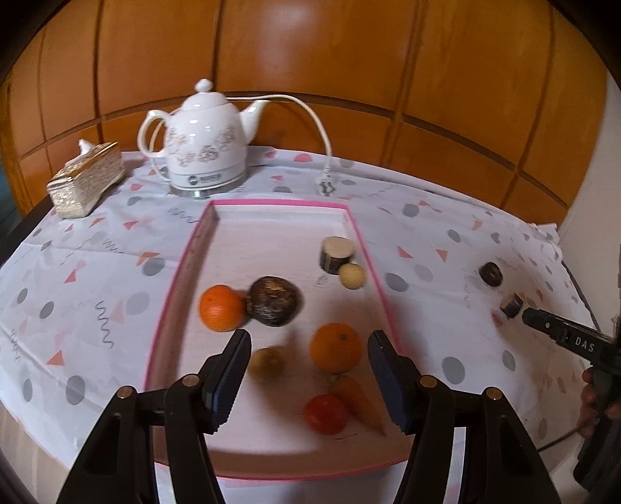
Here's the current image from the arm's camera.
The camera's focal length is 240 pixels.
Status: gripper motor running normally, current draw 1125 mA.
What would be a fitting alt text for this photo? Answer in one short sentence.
A black gripper reaches over a tray of fruit and vegetables on a patterned tablecloth, with a white floral kettle behind.
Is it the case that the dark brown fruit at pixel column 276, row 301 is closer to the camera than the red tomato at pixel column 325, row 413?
no
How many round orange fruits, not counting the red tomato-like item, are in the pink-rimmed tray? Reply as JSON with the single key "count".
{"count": 2}
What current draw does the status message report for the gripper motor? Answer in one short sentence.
The gripper motor is drawing 1125 mA.
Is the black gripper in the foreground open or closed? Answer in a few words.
It is open.
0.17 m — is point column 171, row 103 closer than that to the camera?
no
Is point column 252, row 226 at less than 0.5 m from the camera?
yes
